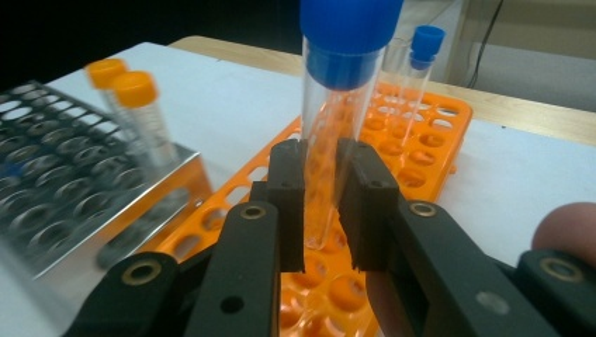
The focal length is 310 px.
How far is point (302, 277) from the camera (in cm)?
15.5
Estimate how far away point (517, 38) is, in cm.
119.1
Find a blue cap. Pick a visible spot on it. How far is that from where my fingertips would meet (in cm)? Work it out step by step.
Where the fingertips would meet: pixel (321, 186), depth: about 11.2 cm
Blue cap: pixel (429, 34), depth: about 16.5 cm
Ahead = object depth - fingertip depth = 16.5 - 11.2 = 5.3 cm
Right of the fingertips: about 6.3 cm
Down from the fingertips: about -7.9 cm
Straight-line distance = sqrt(ahead^2 + right^2 + down^2) = sqrt(5.3^2 + 6.3^2 + (-7.9)^2) = 11.4 cm
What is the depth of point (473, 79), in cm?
137.4
